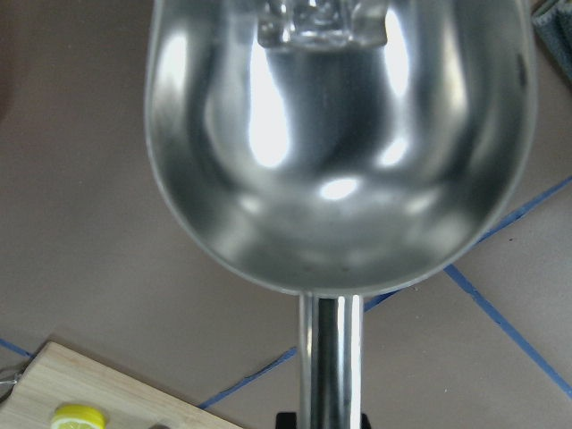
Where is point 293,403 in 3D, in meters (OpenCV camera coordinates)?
(0.008, 0.230, 0.499)

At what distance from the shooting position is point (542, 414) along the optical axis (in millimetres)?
518

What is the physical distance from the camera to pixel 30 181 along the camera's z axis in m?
0.332

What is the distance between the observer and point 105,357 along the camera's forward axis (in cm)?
45.1

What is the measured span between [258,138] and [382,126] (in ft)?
0.136

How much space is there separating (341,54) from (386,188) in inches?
1.84

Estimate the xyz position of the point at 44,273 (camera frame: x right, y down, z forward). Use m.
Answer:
(-0.227, 0.057, 0.385)

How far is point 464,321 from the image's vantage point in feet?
1.388

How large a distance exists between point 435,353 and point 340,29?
1.333ft

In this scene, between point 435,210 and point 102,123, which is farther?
point 102,123

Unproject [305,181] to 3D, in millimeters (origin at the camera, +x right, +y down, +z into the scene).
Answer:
(6, -10, 135)

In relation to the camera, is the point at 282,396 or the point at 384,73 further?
the point at 282,396

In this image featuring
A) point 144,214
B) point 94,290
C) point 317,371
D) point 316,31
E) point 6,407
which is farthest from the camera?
point 6,407

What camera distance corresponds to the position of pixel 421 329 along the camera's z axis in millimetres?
429

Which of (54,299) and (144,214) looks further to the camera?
(54,299)

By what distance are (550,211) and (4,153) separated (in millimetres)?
445

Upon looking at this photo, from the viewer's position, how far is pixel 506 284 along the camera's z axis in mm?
396

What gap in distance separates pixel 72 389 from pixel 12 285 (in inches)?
5.59

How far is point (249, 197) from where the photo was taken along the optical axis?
0.135 metres

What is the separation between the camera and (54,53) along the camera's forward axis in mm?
279

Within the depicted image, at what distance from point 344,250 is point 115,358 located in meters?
0.412

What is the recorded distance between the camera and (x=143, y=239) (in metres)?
0.364

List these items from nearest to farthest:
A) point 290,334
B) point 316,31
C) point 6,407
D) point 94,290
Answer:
point 316,31
point 94,290
point 290,334
point 6,407
